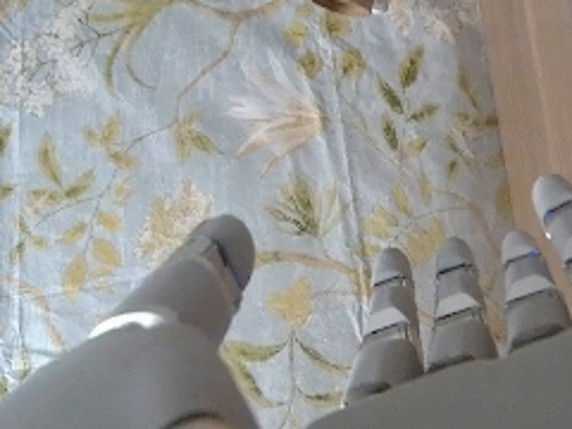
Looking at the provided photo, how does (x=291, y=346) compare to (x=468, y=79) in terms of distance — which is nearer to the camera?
(x=291, y=346)

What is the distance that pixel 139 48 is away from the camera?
2.016 ft

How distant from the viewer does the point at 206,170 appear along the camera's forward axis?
1.835 feet

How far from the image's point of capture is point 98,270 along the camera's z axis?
0.552 meters

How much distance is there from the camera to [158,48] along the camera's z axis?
2.001ft

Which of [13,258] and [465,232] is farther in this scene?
[13,258]

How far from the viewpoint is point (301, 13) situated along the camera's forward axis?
23.40 inches

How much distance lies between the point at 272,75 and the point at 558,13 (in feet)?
1.033

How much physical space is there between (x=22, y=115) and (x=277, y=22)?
28.5cm

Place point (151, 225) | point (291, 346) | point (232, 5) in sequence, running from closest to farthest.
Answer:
1. point (291, 346)
2. point (151, 225)
3. point (232, 5)

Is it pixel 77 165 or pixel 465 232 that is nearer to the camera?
pixel 465 232

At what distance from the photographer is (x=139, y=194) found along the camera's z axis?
0.565 metres

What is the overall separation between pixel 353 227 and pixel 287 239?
0.219 feet

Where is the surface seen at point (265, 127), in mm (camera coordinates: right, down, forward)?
(-16, -82, 563)

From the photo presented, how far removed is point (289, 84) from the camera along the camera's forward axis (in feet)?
1.879

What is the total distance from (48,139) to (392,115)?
1.175 ft

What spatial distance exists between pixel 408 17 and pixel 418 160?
0.152m

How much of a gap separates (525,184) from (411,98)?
0.153 m

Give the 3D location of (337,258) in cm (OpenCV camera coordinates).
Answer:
(5.4, 4.0, 52.1)

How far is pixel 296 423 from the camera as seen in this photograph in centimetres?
49.0

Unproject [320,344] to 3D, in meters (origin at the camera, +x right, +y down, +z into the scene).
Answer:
(0.036, 0.114, 0.503)

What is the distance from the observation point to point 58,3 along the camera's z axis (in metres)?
0.658

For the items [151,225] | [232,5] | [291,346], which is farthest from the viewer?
[232,5]
